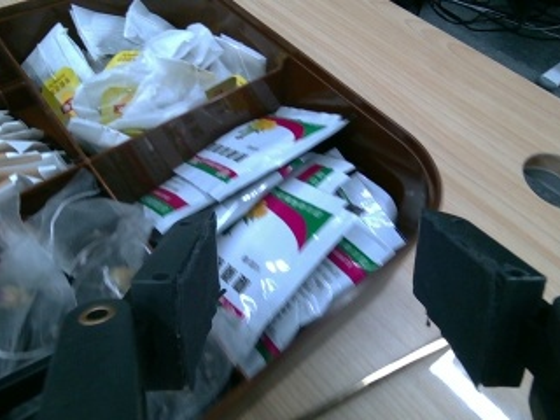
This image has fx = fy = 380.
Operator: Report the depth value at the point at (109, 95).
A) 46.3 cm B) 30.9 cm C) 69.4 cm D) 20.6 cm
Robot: D
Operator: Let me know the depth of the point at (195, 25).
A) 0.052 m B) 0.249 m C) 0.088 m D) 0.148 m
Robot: B
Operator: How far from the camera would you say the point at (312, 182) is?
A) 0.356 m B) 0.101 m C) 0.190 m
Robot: C
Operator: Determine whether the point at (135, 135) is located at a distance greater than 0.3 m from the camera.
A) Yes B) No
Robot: B
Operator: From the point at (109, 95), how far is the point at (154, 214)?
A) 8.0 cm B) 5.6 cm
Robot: A
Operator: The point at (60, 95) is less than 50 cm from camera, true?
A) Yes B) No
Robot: A
